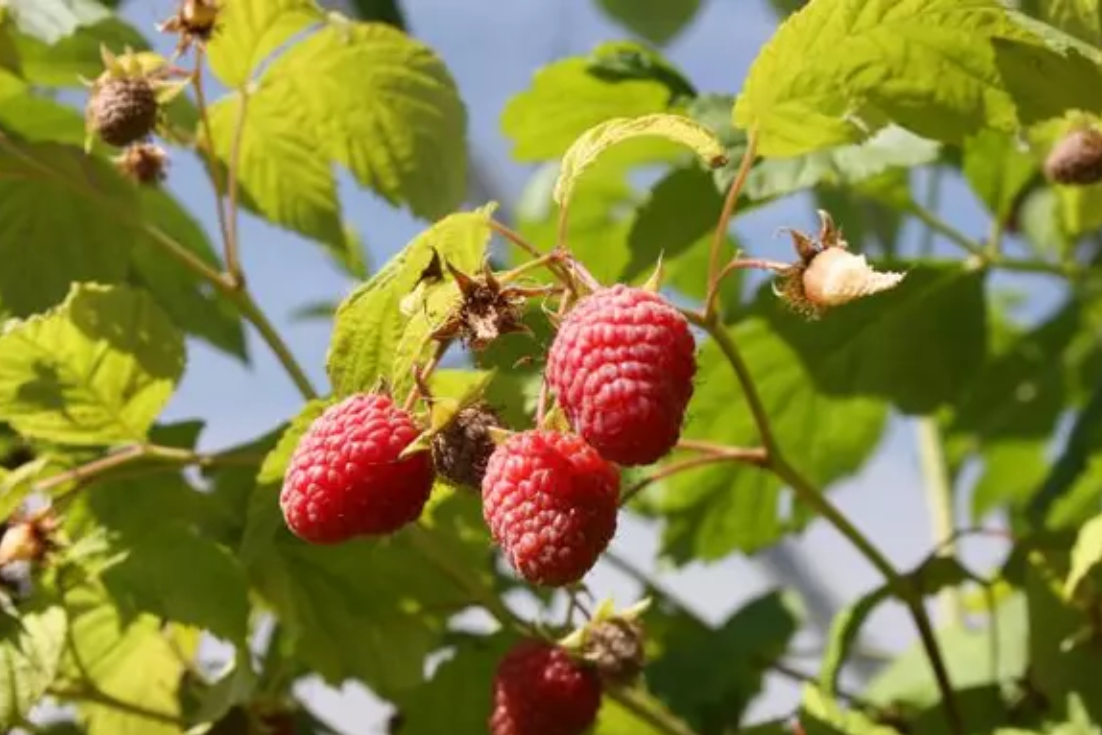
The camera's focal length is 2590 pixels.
**Find the true width of the raspberry @ column 624, row 373.
[A] 0.021 m [B] 0.010 m**
A

**When you look at this picture and think about how far things are from the camera, which would you say is nearer, the serrated leaf @ column 79, row 369 or the raspberry @ column 624, row 373?
[A] the serrated leaf [B] the raspberry**
B

